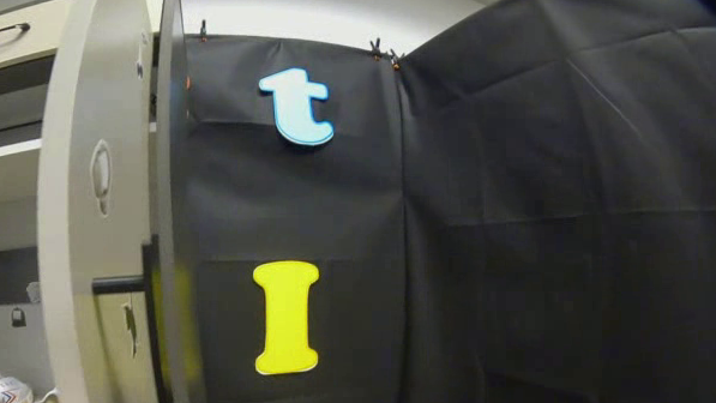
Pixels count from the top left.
Input: If you measured from the camera, would point 499,143 or point 557,170 be closer?
Output: point 557,170
Input: If you measured from the camera, would point 187,341 or point 272,167 be closer?
Output: point 187,341
Input: If you measured from the camera, would point 163,174 or point 389,256 be closer?
Output: point 163,174
Input: What's the z-distance of point 246,247 from the camera? Answer in inches. Leave out the unit.
Output: 36.3
Input: need distance point 557,170 to point 272,167
Answer in inches. Leave out the unit.
Output: 27.4
